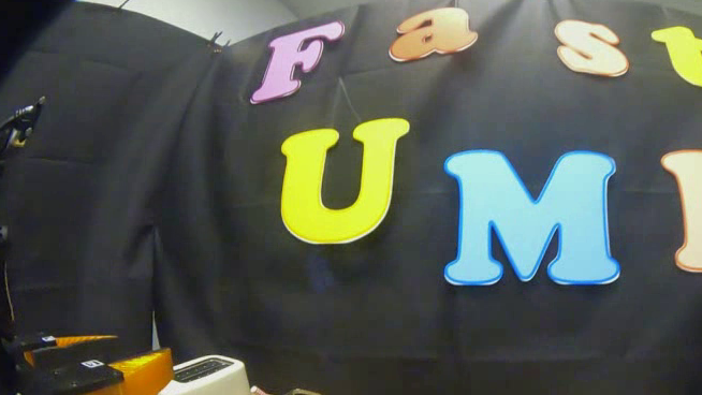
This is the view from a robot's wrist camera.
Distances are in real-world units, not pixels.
the point at <240, 302> to the point at <458, 33> straight line: 99 centimetres
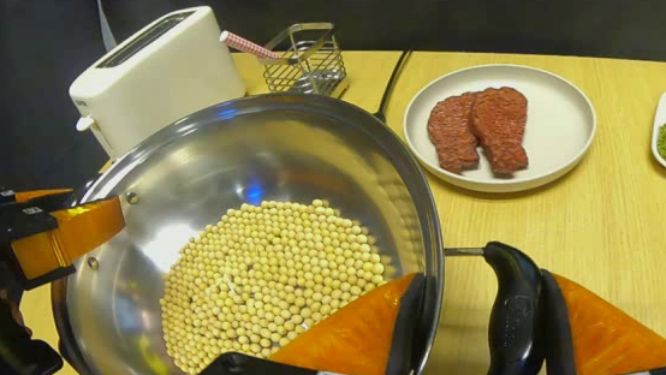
the point at <305, 261> to the point at <519, 152> straight line: 23 centimetres
